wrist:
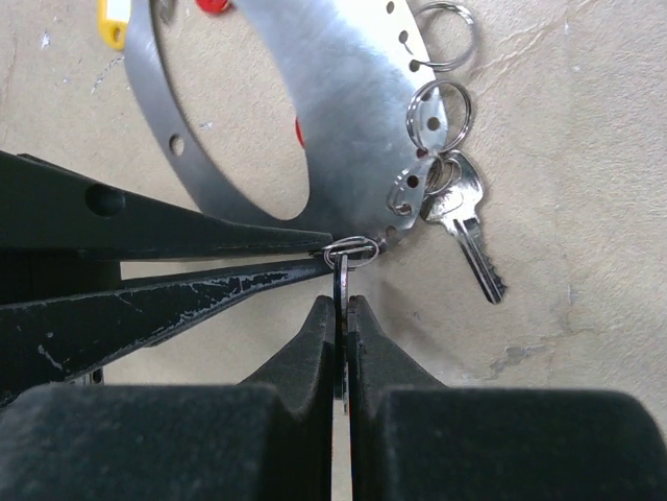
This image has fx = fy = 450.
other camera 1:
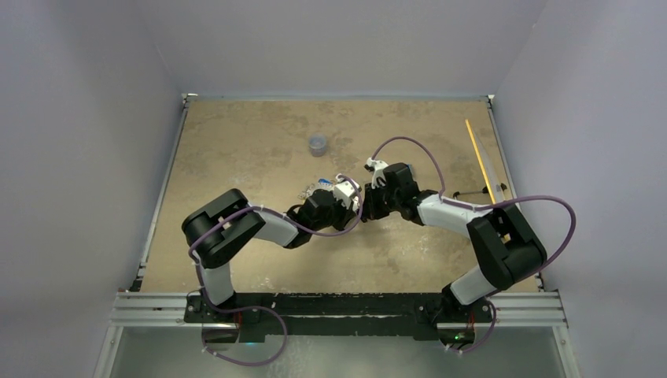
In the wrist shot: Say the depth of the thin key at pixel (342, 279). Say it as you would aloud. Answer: Six inches.
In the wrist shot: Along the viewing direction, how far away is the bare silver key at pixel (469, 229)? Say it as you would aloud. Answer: Six inches.
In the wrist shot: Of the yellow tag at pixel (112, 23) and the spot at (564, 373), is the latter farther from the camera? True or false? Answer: False.
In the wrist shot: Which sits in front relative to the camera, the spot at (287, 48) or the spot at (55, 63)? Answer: The spot at (287, 48).
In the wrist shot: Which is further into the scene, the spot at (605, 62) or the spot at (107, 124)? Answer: The spot at (107, 124).
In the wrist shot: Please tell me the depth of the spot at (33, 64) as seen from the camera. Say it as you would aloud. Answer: Nine inches.
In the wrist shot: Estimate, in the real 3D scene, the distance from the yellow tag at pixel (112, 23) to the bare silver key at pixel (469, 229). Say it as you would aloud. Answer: Seven inches.
